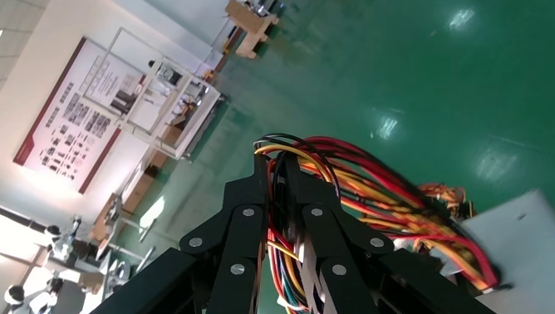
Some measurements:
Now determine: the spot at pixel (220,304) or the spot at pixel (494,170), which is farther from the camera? spot at pixel (494,170)
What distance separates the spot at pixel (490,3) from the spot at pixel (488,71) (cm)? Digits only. 48
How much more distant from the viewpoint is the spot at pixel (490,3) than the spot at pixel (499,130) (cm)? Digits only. 38
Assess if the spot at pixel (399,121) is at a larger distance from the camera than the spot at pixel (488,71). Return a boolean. True
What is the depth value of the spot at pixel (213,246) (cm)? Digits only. 11
